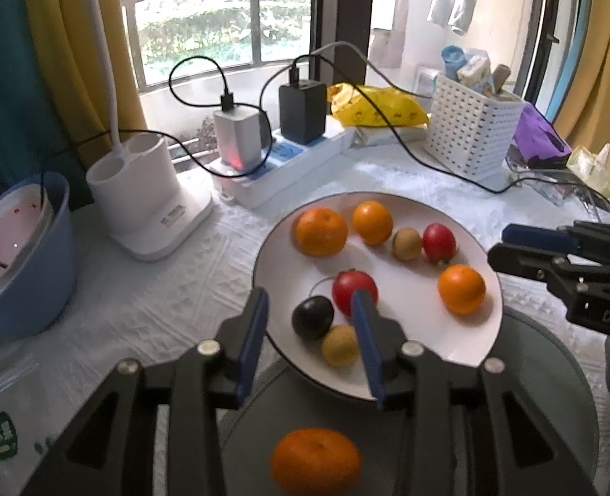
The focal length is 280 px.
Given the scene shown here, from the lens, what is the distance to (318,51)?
24.5cm

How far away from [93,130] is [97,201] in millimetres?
77

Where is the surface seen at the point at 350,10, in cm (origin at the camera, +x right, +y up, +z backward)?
(6.2, 32.3, -27.4)

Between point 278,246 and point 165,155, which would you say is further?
point 165,155

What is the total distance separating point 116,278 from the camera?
20.1 cm

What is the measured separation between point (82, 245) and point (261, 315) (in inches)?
9.67

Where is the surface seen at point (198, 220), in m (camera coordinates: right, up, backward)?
(-0.099, 0.025, -0.245)

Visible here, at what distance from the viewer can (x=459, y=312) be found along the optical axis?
17.2cm

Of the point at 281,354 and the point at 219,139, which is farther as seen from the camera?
the point at 219,139

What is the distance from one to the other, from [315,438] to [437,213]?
197mm

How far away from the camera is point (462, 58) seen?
0.224 meters

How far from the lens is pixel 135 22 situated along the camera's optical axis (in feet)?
2.997

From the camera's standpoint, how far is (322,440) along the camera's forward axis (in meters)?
0.111

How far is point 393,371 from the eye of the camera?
0.244ft

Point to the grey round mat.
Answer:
(550,393)

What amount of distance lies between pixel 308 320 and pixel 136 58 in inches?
68.13

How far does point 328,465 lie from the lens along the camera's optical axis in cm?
9.8
